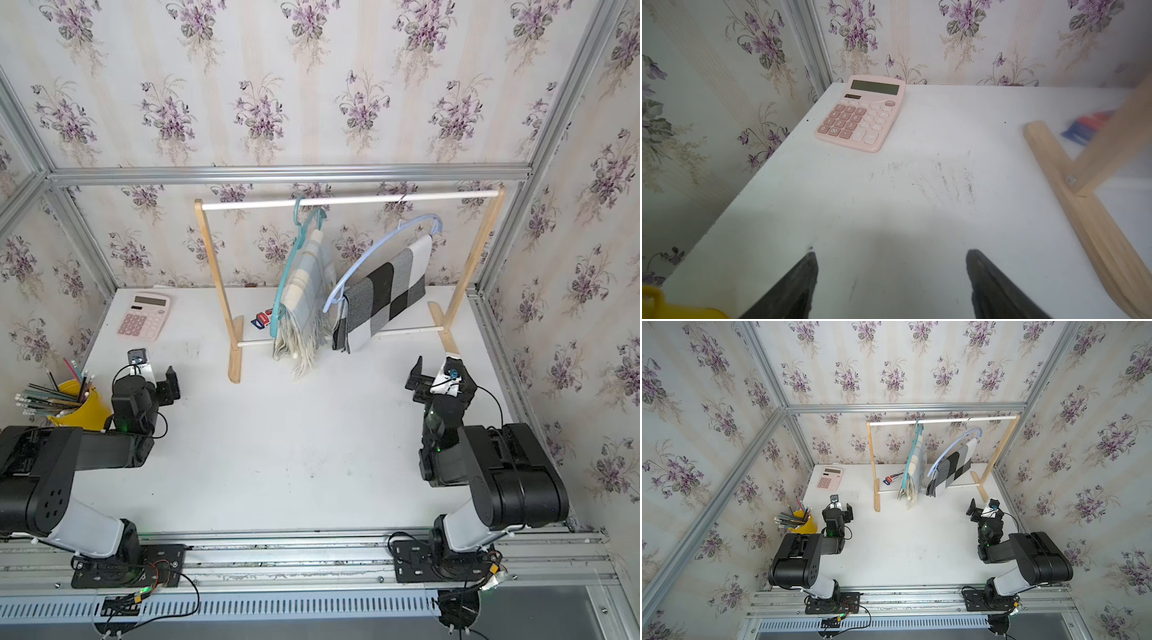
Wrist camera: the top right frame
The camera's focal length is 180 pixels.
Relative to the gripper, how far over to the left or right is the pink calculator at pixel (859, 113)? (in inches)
From here, 2.2 inches to the left.

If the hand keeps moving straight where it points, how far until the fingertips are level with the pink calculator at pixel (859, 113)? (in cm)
24.1 centimeters.

